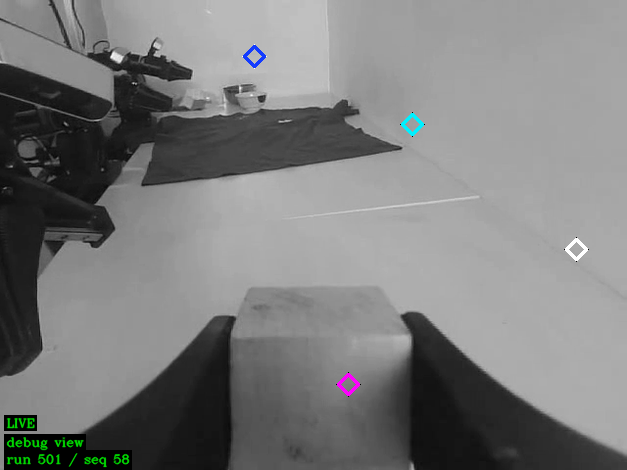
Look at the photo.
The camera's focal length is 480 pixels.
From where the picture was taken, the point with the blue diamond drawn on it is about 166.7 cm away.
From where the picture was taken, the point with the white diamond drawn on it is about 57.8 cm away.
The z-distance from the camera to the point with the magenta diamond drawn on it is 8.4 cm.
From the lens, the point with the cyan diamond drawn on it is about 101.5 cm away.
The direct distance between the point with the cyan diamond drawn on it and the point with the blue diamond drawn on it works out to 85.0 cm.
